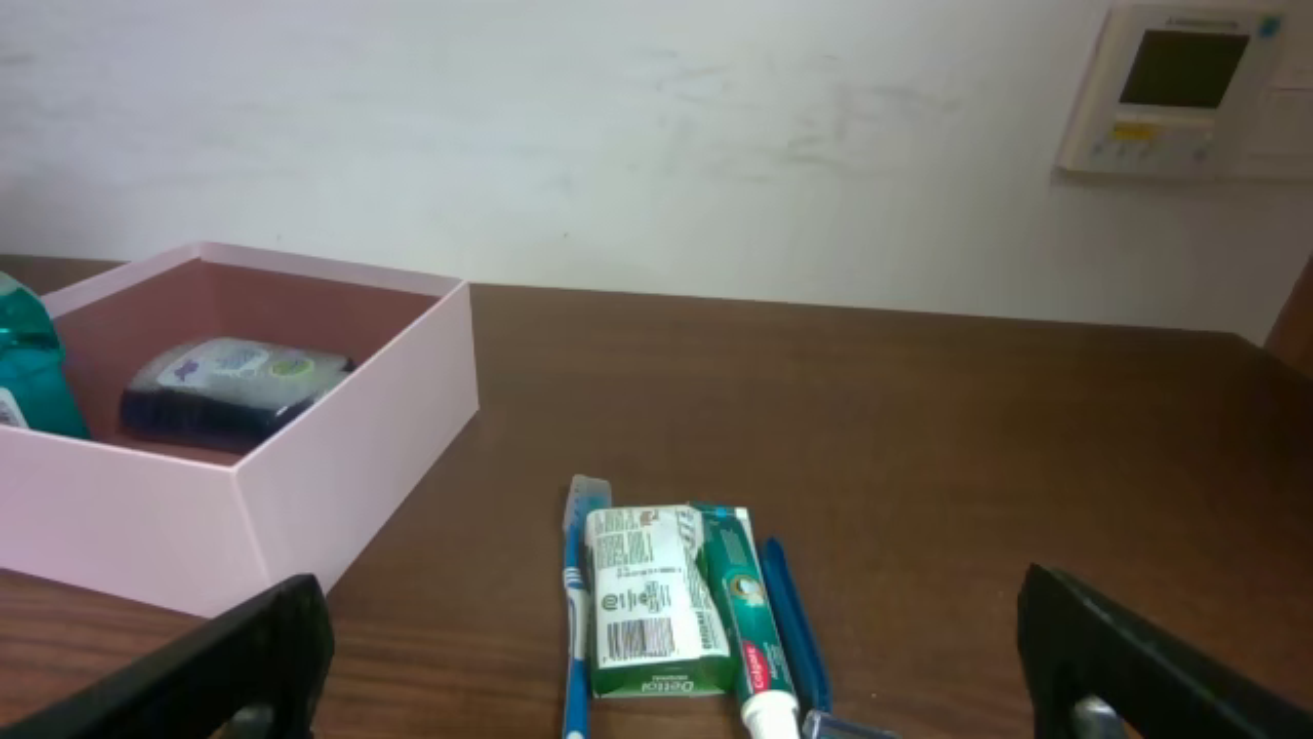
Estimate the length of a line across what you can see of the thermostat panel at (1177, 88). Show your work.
Actual span ≈ 14.2 cm
Endpoints: (1086, 83), (1260, 94)
Span in the image = √((1260 − 1086)² + (94 − 83)²) = 174 px
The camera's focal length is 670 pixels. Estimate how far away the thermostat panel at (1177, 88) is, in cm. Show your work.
Depth = focal length × actual span ÷ span in the image = 670 × 14.2 ÷ 174 = 54.7 cm
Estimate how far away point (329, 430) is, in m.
0.281
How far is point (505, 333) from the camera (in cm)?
54.3
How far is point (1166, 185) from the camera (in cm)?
57.1
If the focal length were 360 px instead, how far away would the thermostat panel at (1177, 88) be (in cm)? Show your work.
Depth = focal length × actual span ÷ span in the image = 360 × 14.2 ÷ 174 = 29.4 cm
